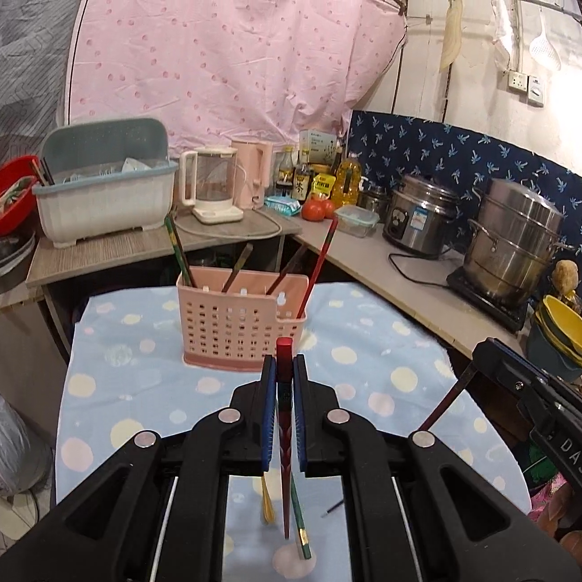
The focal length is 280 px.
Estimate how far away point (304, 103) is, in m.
1.049
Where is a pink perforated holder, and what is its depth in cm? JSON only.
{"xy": [241, 331], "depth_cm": 38.7}
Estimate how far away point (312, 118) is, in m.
1.134
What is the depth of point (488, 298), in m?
0.617
